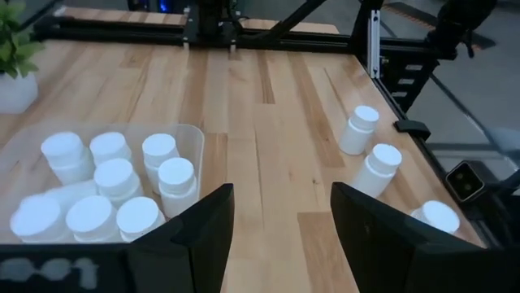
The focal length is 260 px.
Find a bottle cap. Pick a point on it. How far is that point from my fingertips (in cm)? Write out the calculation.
Where the fingertips would meet: at (286, 195), depth ≈ 11.0 cm
Bottle cap: at (385, 158), depth ≈ 31.6 cm
Ahead = object depth − fingertip depth = 31.6 − 11.0 = 20.6 cm
Right of the fingertips ≈ 13.9 cm
Down from the fingertips ≈ -0.8 cm
Distance = √(ahead² + right² + down²) = √(20.6² + 13.9² + (-0.8)²) = 24.9 cm
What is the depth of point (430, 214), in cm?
26.6
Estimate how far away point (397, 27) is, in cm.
310.0
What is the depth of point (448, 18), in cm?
63.4
